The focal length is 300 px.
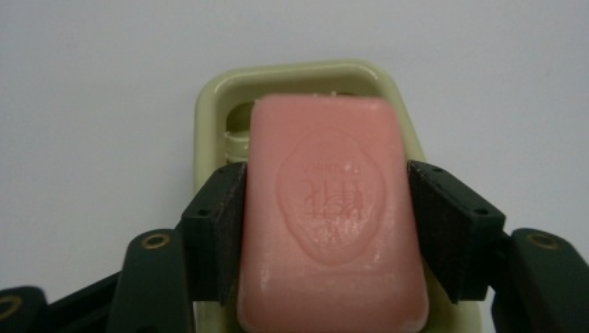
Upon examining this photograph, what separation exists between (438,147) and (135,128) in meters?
0.15

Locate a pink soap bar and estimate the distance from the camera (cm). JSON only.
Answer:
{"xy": [327, 208], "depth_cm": 8.1}

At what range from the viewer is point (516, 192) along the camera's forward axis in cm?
14.3

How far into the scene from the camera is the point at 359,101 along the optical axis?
3.77 inches

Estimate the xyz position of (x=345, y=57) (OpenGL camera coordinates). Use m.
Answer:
(0.030, 0.065, -0.178)

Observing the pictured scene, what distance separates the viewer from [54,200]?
0.444 feet

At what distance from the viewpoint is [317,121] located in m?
0.09

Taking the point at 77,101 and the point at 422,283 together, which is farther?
the point at 77,101

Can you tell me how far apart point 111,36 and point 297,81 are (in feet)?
0.42

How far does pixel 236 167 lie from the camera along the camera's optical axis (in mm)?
92

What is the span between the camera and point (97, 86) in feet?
0.54

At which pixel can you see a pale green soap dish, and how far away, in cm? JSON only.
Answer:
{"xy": [209, 104], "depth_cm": 12.3}

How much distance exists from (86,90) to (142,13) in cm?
6.5

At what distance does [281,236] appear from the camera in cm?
7.8

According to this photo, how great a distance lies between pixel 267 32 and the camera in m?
0.18

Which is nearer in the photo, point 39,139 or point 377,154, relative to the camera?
point 377,154

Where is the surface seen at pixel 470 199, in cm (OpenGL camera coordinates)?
(4.3, -0.8, -7.3)

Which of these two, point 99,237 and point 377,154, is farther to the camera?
point 99,237

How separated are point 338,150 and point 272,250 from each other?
0.03 m
